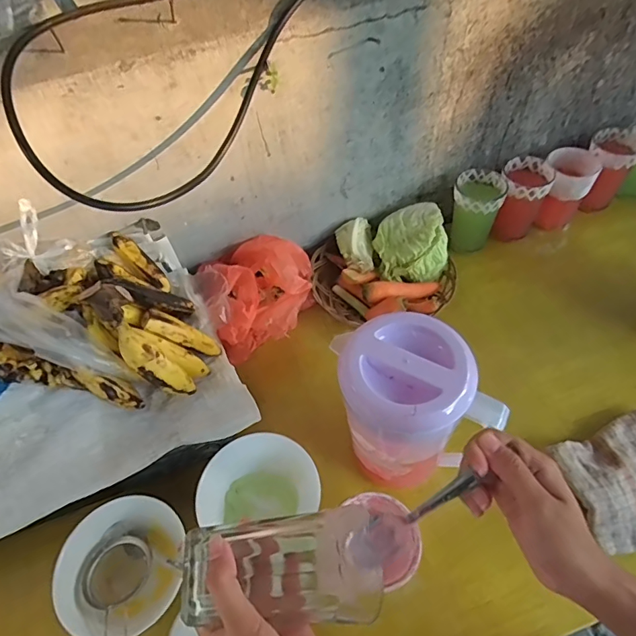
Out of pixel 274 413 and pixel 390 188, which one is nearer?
pixel 274 413

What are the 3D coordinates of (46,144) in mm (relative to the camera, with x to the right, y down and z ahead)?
(-307, -196, 534)

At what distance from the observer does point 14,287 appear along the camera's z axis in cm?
52.8

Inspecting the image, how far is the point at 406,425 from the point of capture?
0.423 meters

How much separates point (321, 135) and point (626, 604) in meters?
0.581

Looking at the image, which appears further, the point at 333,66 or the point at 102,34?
the point at 333,66

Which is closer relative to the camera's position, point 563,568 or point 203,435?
point 563,568

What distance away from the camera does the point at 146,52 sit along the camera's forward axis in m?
0.496

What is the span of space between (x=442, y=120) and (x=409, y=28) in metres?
0.158

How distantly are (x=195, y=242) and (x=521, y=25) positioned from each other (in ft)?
1.746

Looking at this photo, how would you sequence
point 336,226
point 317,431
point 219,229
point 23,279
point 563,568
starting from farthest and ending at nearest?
point 336,226 > point 219,229 > point 317,431 > point 23,279 > point 563,568

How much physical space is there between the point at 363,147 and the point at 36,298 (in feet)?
1.538

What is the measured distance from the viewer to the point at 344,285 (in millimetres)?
759

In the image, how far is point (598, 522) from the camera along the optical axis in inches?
20.64

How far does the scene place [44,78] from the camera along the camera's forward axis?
48.0cm

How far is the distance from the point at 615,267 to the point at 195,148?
69.2 centimetres

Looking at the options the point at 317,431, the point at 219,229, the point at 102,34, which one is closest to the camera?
the point at 102,34

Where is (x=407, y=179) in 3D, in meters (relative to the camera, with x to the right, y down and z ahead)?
(0.145, -0.224, 0.764)

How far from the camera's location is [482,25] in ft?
1.957

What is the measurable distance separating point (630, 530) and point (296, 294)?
1.583 ft

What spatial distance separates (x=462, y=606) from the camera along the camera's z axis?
20.26 inches

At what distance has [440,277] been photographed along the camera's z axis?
29.52 inches

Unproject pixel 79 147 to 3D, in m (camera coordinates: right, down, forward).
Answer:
(-0.278, -0.199, 0.551)
